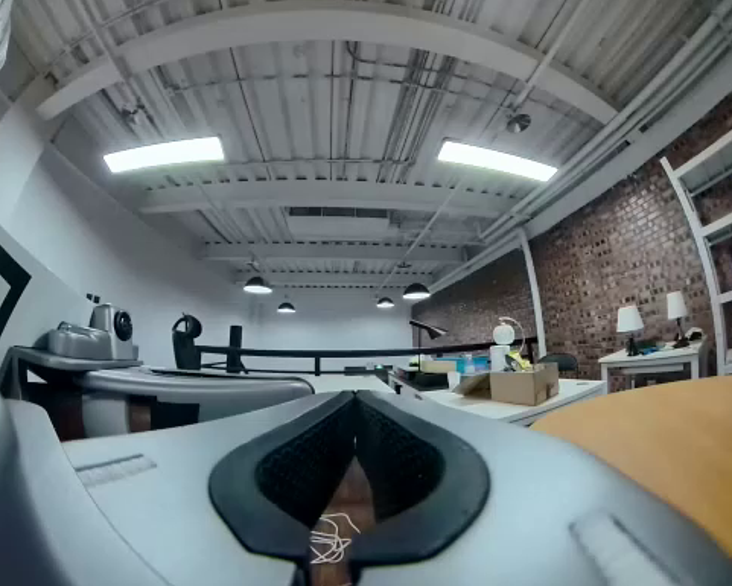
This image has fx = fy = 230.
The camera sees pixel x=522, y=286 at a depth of 3.15 m.
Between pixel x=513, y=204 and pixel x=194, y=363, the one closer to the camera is pixel x=194, y=363.
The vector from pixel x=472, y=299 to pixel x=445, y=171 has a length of 2.85 m.
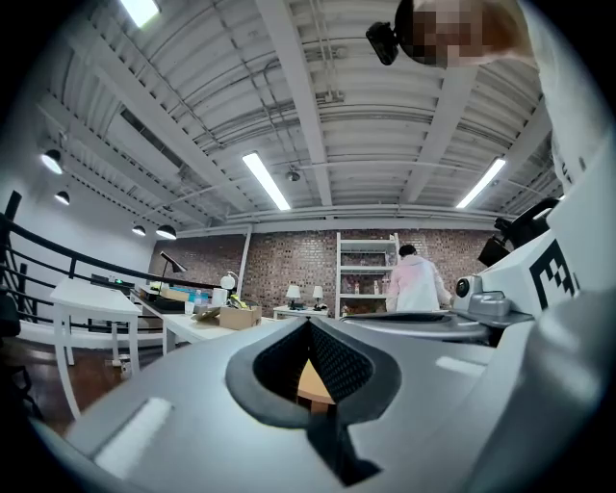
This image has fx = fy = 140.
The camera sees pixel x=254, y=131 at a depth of 1.61 m.
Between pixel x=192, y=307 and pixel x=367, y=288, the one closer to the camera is pixel x=192, y=307.
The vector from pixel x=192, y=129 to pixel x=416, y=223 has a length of 4.36 m.
